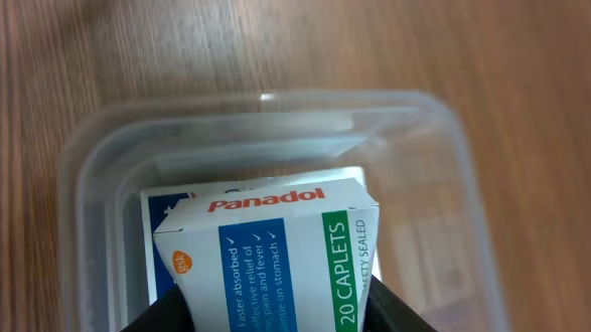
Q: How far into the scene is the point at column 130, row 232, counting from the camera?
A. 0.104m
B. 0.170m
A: B. 0.170m
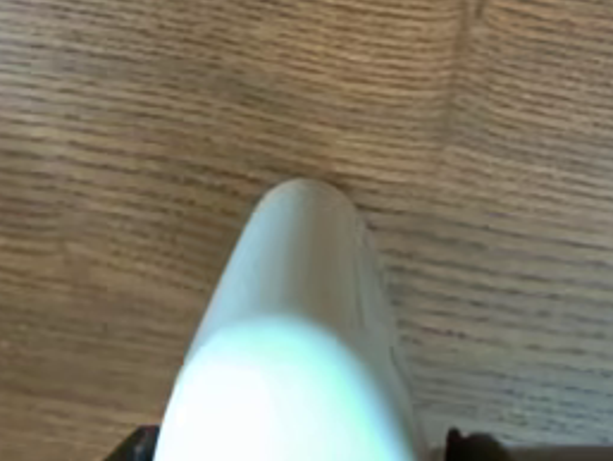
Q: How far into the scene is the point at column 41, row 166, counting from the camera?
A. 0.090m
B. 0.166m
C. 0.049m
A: B. 0.166m
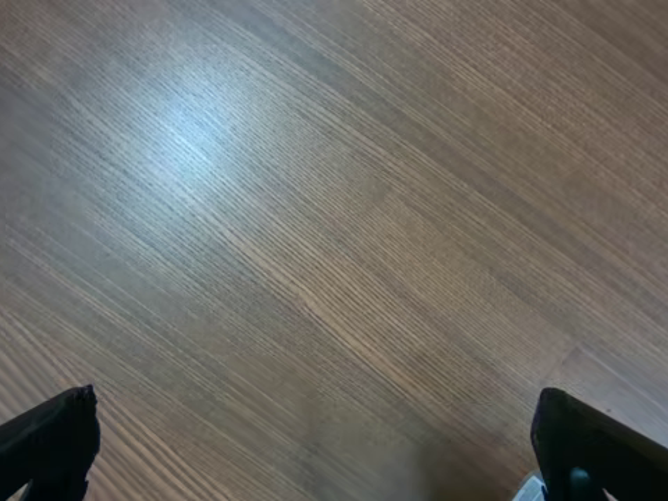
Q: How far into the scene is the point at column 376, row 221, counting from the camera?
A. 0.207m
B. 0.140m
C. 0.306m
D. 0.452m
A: C. 0.306m
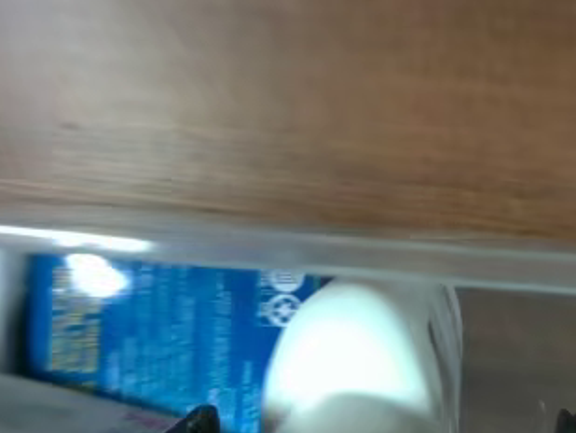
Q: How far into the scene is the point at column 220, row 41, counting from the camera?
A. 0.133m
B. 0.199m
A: B. 0.199m
